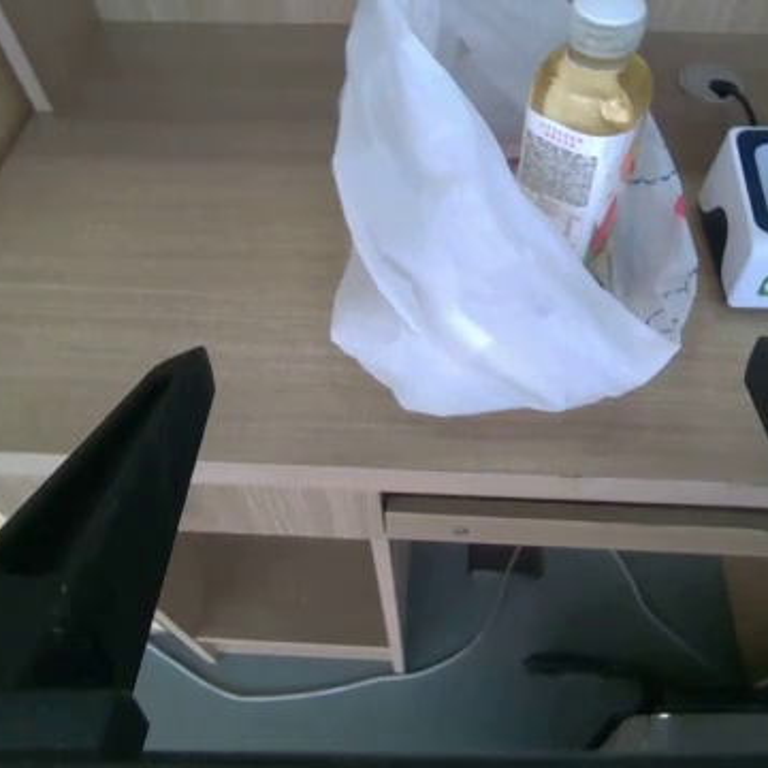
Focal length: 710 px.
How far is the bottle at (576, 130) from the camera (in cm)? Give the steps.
Actual size: about 6.3 cm
Edges: (527, 118), (637, 145)
Size in the image = sqrt((637 - 527)^2 + (145 - 118)^2) = 113 px
Depth = focal length * actual size / size in the image = 710 * 6.3 / 113 = 39.6 cm
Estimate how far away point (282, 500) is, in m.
0.487
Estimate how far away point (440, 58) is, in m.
0.536
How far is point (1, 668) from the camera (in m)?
0.070
